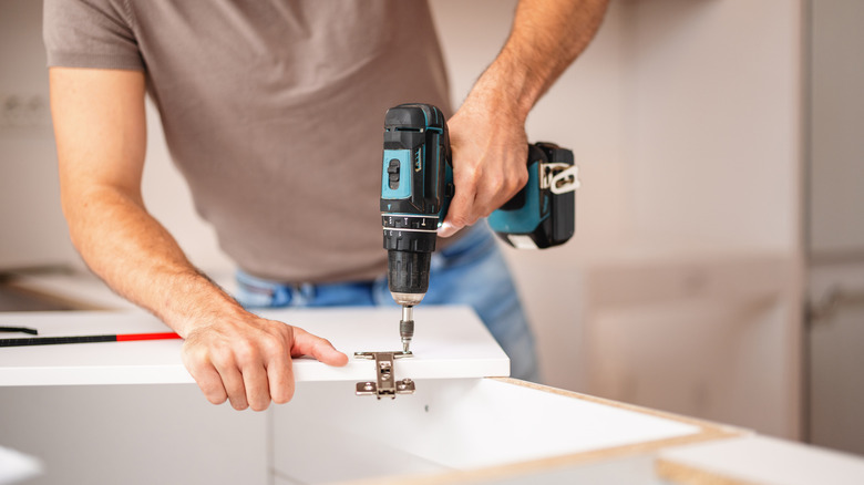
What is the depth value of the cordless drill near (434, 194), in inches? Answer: 38.5 inches
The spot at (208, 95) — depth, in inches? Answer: 50.9 inches
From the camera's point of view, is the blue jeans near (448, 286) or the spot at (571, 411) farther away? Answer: The blue jeans near (448, 286)
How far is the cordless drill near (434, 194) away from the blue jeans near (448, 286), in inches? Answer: 18.1 inches
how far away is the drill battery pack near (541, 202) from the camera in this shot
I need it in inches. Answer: 43.8 inches
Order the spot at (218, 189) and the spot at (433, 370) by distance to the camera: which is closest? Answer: The spot at (433, 370)
